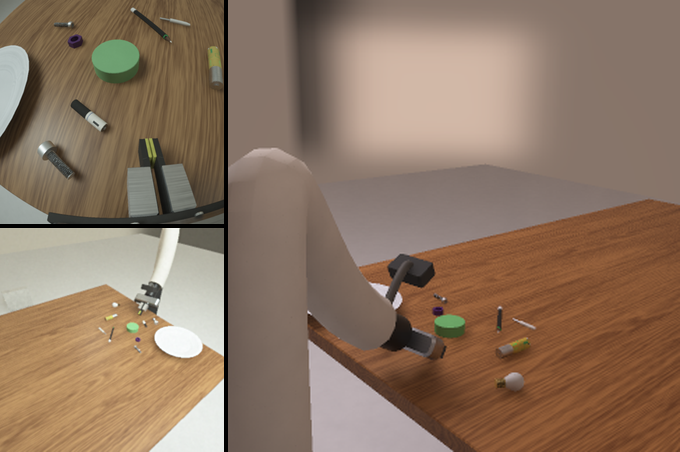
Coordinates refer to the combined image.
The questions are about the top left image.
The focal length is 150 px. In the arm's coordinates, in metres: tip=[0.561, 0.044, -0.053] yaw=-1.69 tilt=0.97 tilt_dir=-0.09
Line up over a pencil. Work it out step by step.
Pencil: pixel (151, 24)
Where the gripper would land if lowered vertically: (145, 147)
Offset right in the image ≈ 0.030 m
Offset up in the image ≈ 0.180 m
Image right, in the arm's axes = (cos(yaw), sin(yaw)) = (cos(-1.69), sin(-1.69)) = (-0.119, -0.993)
Image up, in the arm's axes = (-sin(yaw), cos(yaw)) = (0.993, -0.119)
Move = offset right * image right + offset up * image up = 0.030 * (-0.119, -0.993) + 0.180 * (0.993, -0.119) = (0.175, -0.051) m
New position = tip + move = (0.561, 0.044) + (0.175, -0.051) = (0.736, -0.007) m
Distance to move = sqrt(0.175^2 + (-0.051)^2) = 0.182 m
Lined up before moving (within 0.02 m)? 0.182 >= 0.02, so no
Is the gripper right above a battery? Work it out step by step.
Battery: pixel (89, 115)
Where the gripper would land if lowered vertically: (145, 147)
Offset right in the image ≈ -0.052 m
Offset up in the image ≈ 0.031 m
Image right, in the arm's axes = (cos(yaw), sin(yaw)) = (cos(-1.69), sin(-1.69)) = (-0.119, -0.993)
Image up, in the arm's axes = (-sin(yaw), cos(yaw)) = (0.993, -0.119)
Move = offset right * image right + offset up * image up = -0.052 * (-0.119, -0.993) + 0.031 * (0.993, -0.119) = (0.037, 0.048) m
New position = tip + move = (0.561, 0.044) + (0.037, 0.048) = (0.598, 0.092) m
Distance to move = sqrt(0.037^2 + 0.048^2) = 0.061 m
Lined up (within 0.02 m)? 0.061 >= 0.02, so no
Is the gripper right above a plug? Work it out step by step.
Plug: pixel (176, 21)
Where the gripper would land if lowered vertically: (145, 147)
Offset right in the image ≈ 0.076 m
Offset up in the image ≈ 0.195 m
Image right, in the arm's axes = (cos(yaw), sin(yaw)) = (cos(-1.69), sin(-1.69)) = (-0.119, -0.993)
Image up, in the arm's axes = (-sin(yaw), cos(yaw)) = (0.993, -0.119)
Move = offset right * image right + offset up * image up = 0.076 * (-0.119, -0.993) + 0.195 * (0.993, -0.119) = (0.185, -0.099) m
New position = tip + move = (0.561, 0.044) + (0.185, -0.099) = (0.746, -0.055) m
Distance to move = sqrt(0.185^2 + (-0.099)^2) = 0.210 m
Lined up (within 0.02 m)? 0.210 >= 0.02, so no
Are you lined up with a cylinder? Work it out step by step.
Cylinder: pixel (115, 61)
Where the gripper would land if lowered vertically: (145, 147)
Offset right in the image ≈ -0.025 m
Offset up in the image ≈ 0.090 m
Image right, in the arm's axes = (cos(yaw), sin(yaw)) = (cos(-1.69), sin(-1.69)) = (-0.119, -0.993)
Image up, in the arm's axes = (-sin(yaw), cos(yaw)) = (0.993, -0.119)
Move = offset right * image right + offset up * image up = -0.025 * (-0.119, -0.993) + 0.090 * (0.993, -0.119) = (0.092, 0.014) m
New position = tip + move = (0.561, 0.044) + (0.092, 0.014) = (0.653, 0.058) m
Distance to move = sqrt(0.092^2 + 0.014^2) = 0.093 m
Lined up (within 0.02 m)? 0.093 >= 0.02, so no
